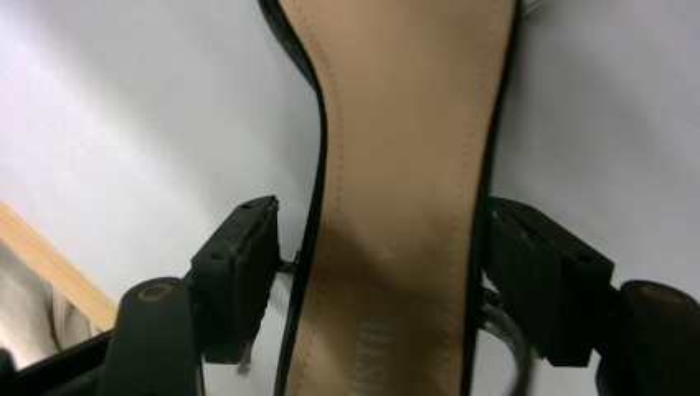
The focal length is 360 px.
The range from the camera to the spot at (60, 193) is 0.15 m.
The Euclidean distance from the tan insole at (397, 165) to the spot at (543, 38) measures 0.07 m.
Measured from the camera, the tan insole at (397, 165) is 0.10 m away.
The spot at (215, 119) lies at roughly 0.13 m from the camera.
The camera's distance to the spot at (395, 207) comes out to 0.10 m.
The estimated depth of the spot at (681, 63) from the camera is 0.12 m.
From the viewpoint of this photo, the spot at (563, 146) is 0.13 m away.
Taking depth into account, the spot at (681, 63) and the spot at (563, 146) are 0.04 m apart.
